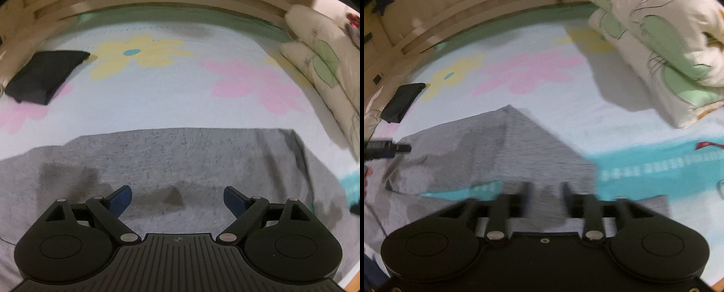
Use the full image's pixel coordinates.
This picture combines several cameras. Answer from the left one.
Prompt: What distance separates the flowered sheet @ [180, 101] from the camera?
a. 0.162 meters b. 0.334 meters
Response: b

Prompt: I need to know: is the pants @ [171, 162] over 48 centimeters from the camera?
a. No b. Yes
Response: a

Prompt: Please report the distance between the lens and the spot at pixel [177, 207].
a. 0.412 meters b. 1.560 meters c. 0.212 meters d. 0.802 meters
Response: c

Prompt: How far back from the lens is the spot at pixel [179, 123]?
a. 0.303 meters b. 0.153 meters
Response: a

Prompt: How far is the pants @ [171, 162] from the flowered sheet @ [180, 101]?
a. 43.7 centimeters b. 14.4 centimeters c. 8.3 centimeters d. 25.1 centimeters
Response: b

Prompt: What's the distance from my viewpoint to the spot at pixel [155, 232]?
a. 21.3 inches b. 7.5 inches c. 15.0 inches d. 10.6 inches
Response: b

